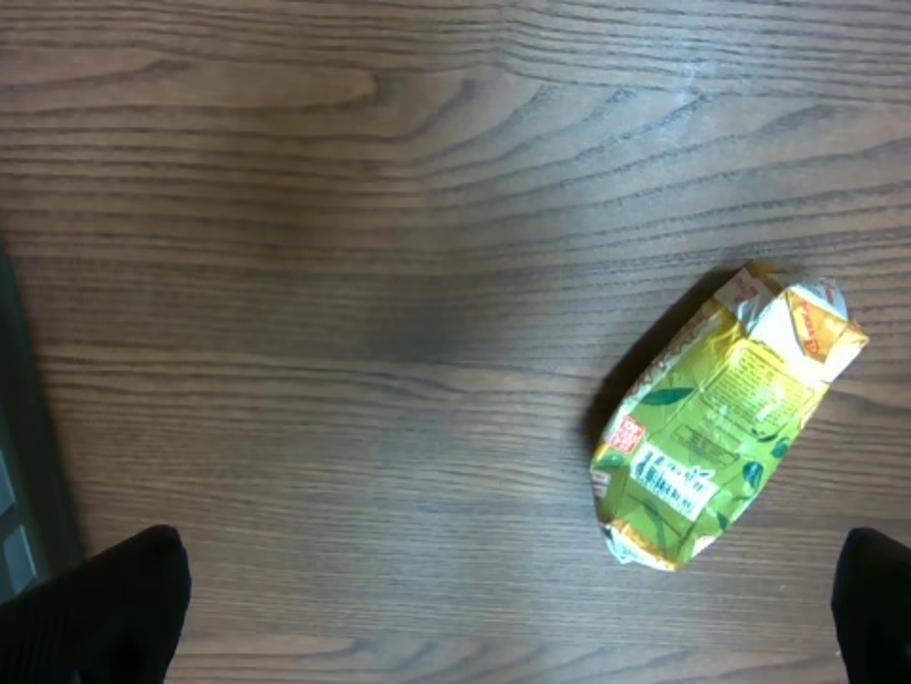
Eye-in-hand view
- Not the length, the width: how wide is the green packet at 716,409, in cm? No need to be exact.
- About 6 centimeters.
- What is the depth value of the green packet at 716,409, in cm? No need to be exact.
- Close to 24 centimeters.
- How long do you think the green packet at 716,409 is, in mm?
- That's around 139 millimeters.
